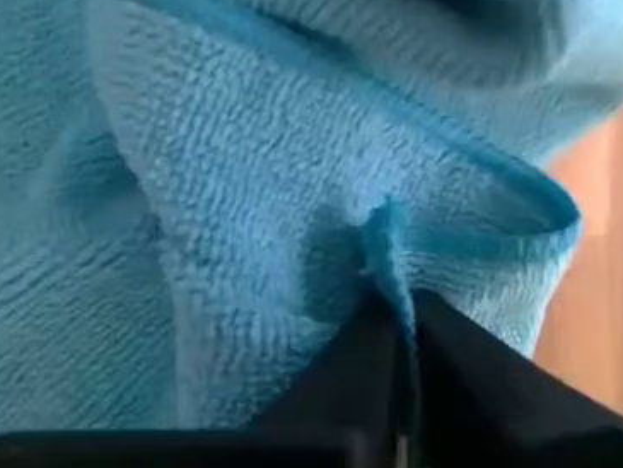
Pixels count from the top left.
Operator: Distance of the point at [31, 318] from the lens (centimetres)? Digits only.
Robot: 10
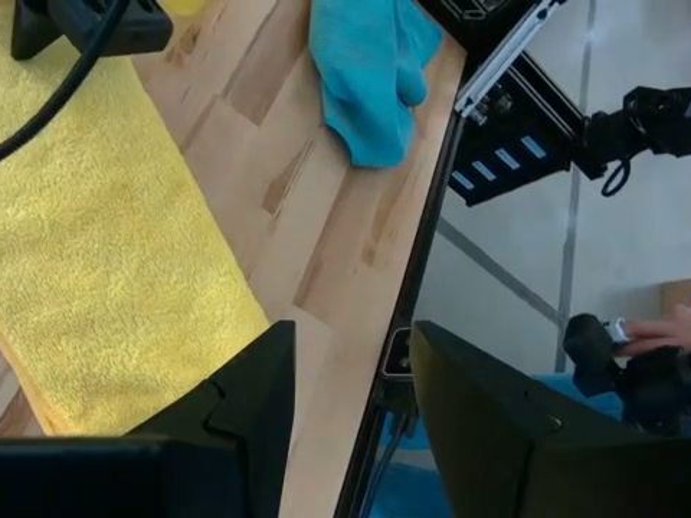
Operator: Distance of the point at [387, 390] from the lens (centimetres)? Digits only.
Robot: 38
